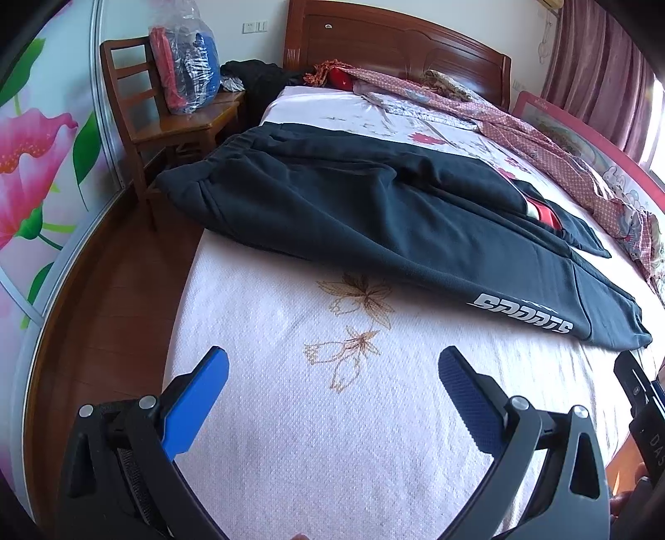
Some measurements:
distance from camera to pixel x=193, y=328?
15.9 centimeters.
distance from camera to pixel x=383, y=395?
14.6 centimeters.
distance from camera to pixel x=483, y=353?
17.1 centimeters.
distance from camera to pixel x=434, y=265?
21.9 centimeters.
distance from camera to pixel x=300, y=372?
15.1 centimeters.
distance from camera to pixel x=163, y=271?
79.2 centimeters.
